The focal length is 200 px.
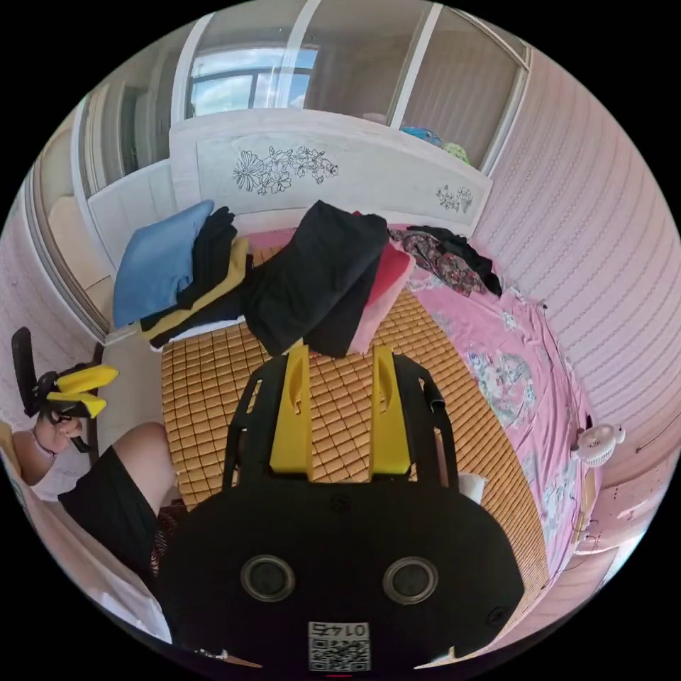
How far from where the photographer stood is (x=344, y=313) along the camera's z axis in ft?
1.394

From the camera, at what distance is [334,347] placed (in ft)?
1.503

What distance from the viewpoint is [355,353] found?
49.5 cm
